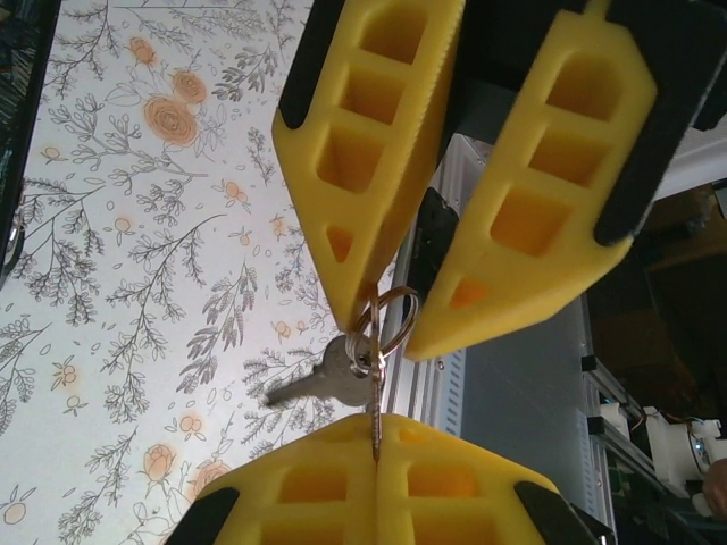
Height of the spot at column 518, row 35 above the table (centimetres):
25.5
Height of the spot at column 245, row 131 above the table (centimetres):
0.0
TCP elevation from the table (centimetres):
21.0
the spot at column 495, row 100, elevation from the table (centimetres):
24.2
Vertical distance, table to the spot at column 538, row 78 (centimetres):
26.1
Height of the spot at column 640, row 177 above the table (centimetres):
26.9
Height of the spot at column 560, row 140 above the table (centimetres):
26.1
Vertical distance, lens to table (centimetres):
27.7
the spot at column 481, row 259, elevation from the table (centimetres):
24.5
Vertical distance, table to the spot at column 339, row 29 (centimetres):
23.6
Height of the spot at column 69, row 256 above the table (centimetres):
0.0
